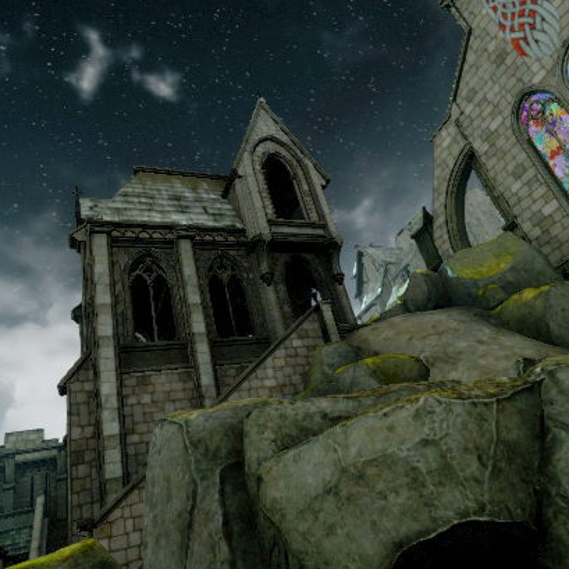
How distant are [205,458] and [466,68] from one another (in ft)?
69.5

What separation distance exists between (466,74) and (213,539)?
21894 millimetres

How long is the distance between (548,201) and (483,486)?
55.4 feet

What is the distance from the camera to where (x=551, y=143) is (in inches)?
904

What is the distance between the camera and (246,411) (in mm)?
6776

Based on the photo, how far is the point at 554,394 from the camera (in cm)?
356

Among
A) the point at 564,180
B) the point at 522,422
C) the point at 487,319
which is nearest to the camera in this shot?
the point at 522,422

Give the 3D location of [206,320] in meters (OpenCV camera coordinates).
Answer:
(-3.07, 1.47, 17.56)

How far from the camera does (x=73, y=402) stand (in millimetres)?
14387

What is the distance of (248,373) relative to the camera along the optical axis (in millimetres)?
14522

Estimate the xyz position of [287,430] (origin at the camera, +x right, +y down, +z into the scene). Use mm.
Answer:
(34, 1813, 5433)

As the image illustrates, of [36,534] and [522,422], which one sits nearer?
[522,422]

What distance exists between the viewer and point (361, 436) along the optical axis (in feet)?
12.5

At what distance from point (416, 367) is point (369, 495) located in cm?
857

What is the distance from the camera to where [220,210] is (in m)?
22.3

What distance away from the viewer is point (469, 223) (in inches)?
1963

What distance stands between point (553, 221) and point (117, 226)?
674 inches

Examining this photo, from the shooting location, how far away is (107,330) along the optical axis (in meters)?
15.6

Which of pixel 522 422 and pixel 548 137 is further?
pixel 548 137

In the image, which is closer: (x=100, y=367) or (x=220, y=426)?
(x=220, y=426)

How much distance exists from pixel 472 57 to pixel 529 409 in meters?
21.2

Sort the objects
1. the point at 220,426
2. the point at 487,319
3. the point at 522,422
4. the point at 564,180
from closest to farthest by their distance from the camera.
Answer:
the point at 522,422, the point at 220,426, the point at 487,319, the point at 564,180

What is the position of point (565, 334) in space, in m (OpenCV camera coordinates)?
(7.54, 1.37, 11.77)
